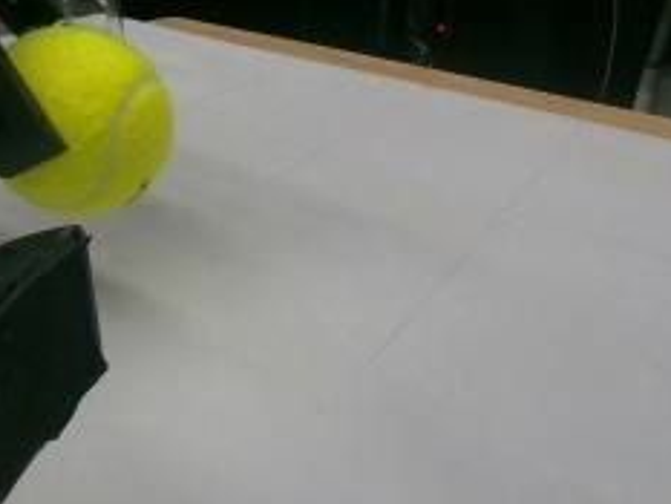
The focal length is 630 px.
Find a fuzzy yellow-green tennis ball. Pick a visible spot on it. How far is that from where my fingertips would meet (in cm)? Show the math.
Where the fingertips would meet: pixel (399, 266), depth ≈ 11.2 cm
Fuzzy yellow-green tennis ball: pixel (93, 82), depth ≈ 19.8 cm
Ahead = object depth - fingertip depth = 19.8 - 11.2 = 8.6 cm
Right of the fingertips ≈ -9.0 cm
Down from the fingertips ≈ -5.3 cm
Straight-line distance = √(ahead² + right² + down²) = √(8.6² + (-9.0)² + (-5.3)²) = 13.5 cm
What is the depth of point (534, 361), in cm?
22.6
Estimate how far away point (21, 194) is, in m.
0.210
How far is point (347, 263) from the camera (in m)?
0.276
